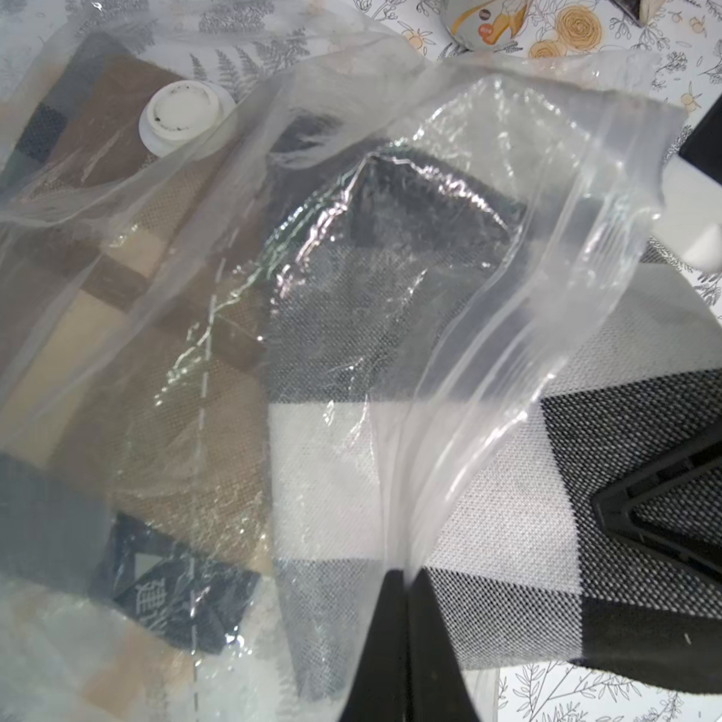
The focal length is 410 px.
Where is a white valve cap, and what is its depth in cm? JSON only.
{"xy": [183, 115], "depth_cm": 28.0}
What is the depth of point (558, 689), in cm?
26.3
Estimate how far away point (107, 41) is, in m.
0.291
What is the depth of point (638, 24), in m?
0.347
